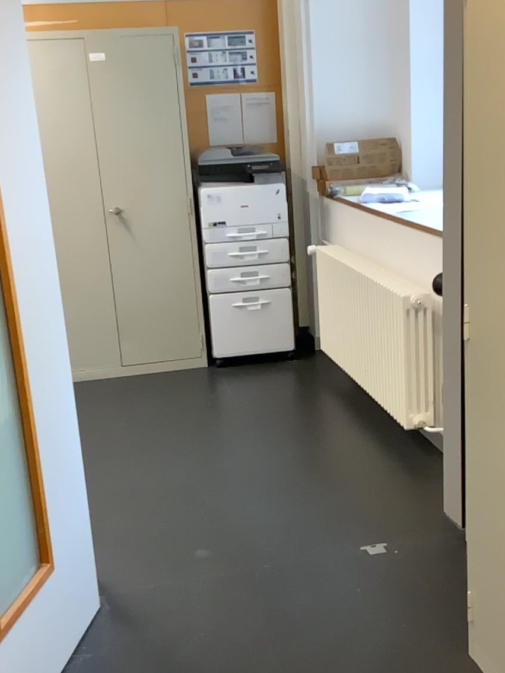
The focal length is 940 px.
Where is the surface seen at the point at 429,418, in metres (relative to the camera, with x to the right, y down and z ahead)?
(0.67, 0.31, 3.56)

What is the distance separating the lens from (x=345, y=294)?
4.70 m

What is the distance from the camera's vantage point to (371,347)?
441 cm

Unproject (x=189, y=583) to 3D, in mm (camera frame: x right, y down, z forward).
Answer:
(-208, 812, 3091)

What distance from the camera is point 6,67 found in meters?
2.41

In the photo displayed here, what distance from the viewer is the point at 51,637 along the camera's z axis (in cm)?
257

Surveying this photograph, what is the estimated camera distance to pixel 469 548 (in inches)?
95.3

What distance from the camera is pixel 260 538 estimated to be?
11.1 feet

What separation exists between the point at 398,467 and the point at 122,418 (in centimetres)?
150

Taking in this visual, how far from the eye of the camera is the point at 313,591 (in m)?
2.98

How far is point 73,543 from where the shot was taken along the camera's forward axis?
271 centimetres

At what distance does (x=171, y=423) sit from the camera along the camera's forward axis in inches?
184

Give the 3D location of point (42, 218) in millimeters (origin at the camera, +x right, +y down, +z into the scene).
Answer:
(-581, -326, 2662)
